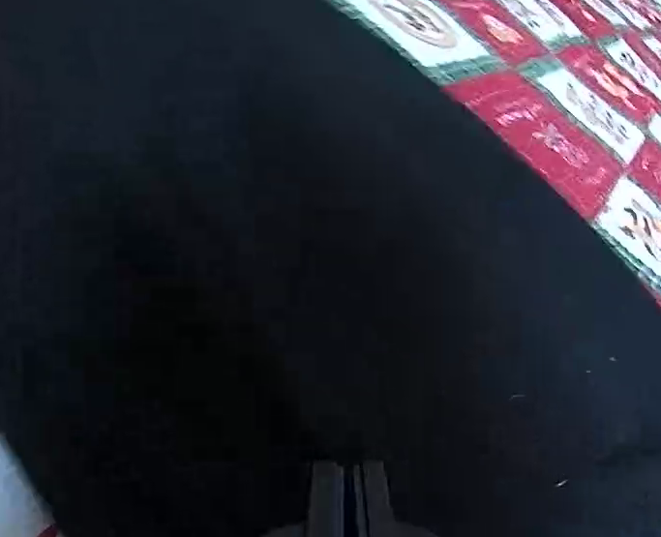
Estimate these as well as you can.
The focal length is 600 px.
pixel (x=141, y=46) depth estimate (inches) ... 6.6
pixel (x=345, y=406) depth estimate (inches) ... 4.8
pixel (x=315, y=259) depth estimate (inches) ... 5.5
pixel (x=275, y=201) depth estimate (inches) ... 5.8
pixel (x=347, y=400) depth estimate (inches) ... 4.9
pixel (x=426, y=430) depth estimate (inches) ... 4.9
